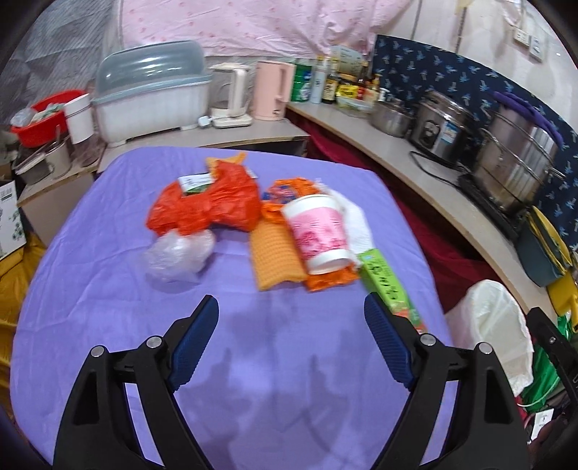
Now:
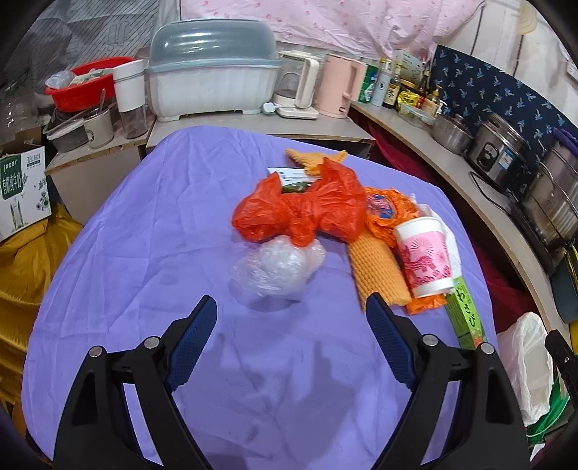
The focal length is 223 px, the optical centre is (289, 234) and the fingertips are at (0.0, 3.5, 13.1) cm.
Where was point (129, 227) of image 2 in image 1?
[81, 240]
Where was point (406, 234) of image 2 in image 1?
[291, 214]
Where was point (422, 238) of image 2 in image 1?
[306, 215]
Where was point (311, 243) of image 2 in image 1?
[199, 232]
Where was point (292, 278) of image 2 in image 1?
[177, 259]
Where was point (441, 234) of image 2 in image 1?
[332, 210]
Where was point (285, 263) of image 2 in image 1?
[171, 248]
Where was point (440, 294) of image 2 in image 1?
[346, 269]
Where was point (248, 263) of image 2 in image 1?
[147, 252]
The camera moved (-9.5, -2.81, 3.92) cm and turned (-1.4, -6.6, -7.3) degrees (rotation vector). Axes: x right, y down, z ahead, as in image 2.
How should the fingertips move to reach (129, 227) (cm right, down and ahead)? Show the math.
In image 1: (81, 240)
Lens distortion: too large to triangulate
Estimated depth ~ 23.5 cm
Right of the camera ~ -20.9 cm
Down from the camera ~ -1.0 cm
From the fingertips = (right, down, depth) - fingertips = (-20.9, -1.0, 23.5) - (0.0, 3.5, 13.1) = (-20.9, -4.5, 10.4) cm
Would closing now pinch that exact spot? no
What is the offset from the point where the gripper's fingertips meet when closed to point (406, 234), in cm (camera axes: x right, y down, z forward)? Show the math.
In image 1: (291, 214)
Lens distortion: too large to triangulate
Estimated depth ~ 22.6 cm
Right of the camera ~ 13.1 cm
Down from the camera ~ 0.0 cm
From the fingertips = (right, down, depth) - fingertips = (13.1, 0.0, 22.6) - (0.0, 3.5, 13.1) = (13.1, -3.5, 9.5) cm
Would closing now pinch that exact spot? no
